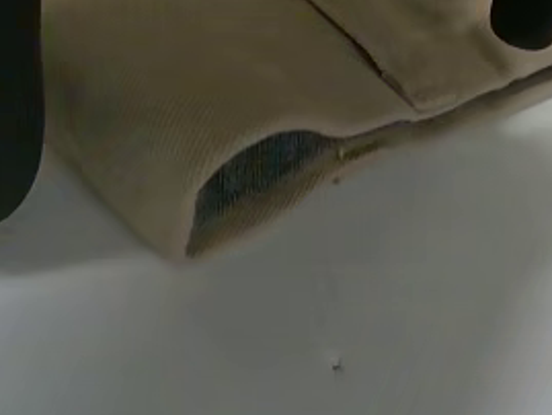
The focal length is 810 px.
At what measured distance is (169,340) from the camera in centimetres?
11.9

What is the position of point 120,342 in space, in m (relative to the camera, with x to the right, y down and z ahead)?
(-0.022, 0.019, 0.118)

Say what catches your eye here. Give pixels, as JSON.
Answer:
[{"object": "cloth", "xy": [183, 17]}]

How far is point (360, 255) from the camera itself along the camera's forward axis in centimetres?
13.7

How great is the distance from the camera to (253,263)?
13.2 centimetres

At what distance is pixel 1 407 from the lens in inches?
4.29

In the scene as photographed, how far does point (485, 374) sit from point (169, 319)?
0.050 metres

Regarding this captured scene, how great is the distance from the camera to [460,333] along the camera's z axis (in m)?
0.131

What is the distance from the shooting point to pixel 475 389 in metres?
0.124

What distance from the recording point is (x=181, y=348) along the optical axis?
11.9cm

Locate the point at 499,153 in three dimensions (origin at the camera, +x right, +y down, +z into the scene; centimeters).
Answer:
(4.7, -1.1, 16.7)

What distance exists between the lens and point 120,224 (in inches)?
5.13

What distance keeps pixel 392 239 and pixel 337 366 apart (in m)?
0.029
